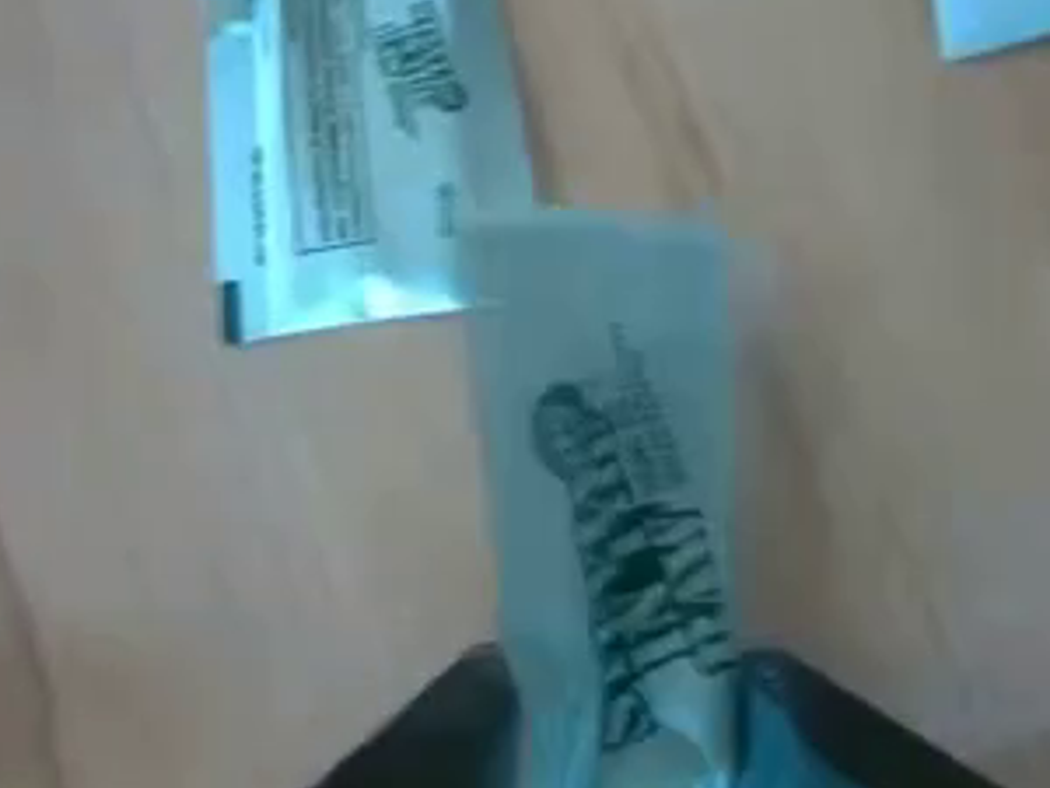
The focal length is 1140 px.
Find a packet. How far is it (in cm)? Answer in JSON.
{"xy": [365, 113], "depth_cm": 11.6}
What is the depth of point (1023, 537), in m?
0.11
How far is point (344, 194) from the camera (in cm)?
11.5
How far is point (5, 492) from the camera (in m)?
0.11
